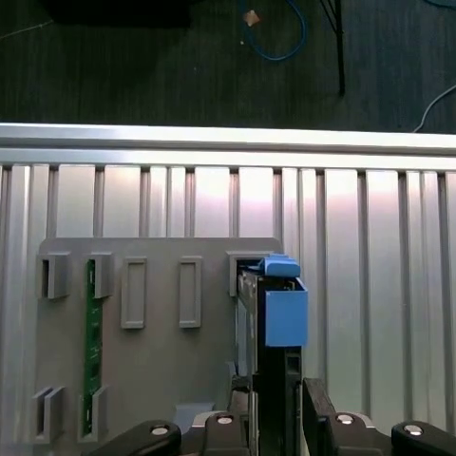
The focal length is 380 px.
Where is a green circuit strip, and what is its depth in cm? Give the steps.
Pixel: (93, 347)
Opposite edges: (90, 432), (94, 278)
Size in the image = √((94 - 90)² + (432 - 278)²) = 154 px
Actual size ≈ 12.0 cm
Depth = focal length · actual size / size in the image = 380 · 12.0 / 154 = 29.6 cm
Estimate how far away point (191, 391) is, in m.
0.316
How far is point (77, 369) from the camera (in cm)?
30.9
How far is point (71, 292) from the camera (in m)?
0.312
